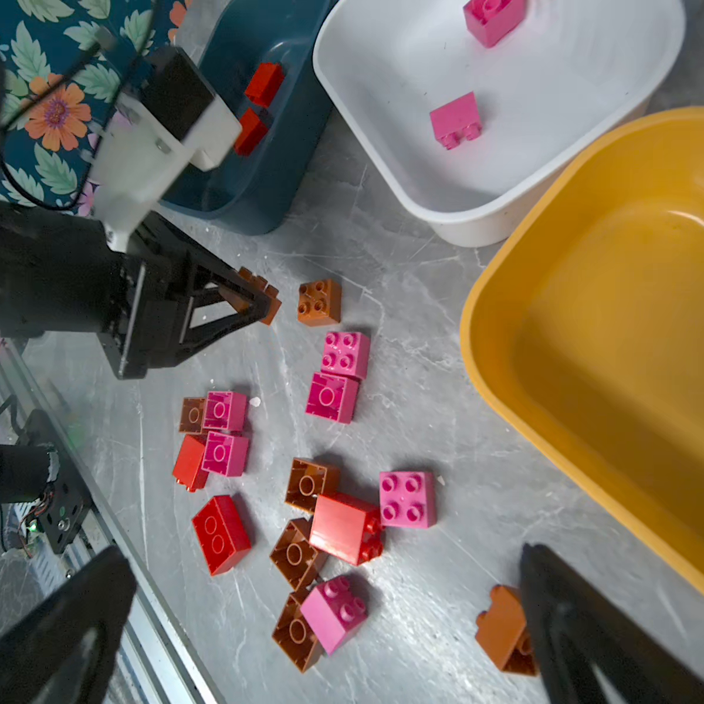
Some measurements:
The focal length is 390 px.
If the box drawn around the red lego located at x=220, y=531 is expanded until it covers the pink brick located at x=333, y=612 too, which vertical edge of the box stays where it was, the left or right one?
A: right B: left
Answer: B
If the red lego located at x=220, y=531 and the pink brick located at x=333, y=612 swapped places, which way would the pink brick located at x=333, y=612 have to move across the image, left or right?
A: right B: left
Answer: B
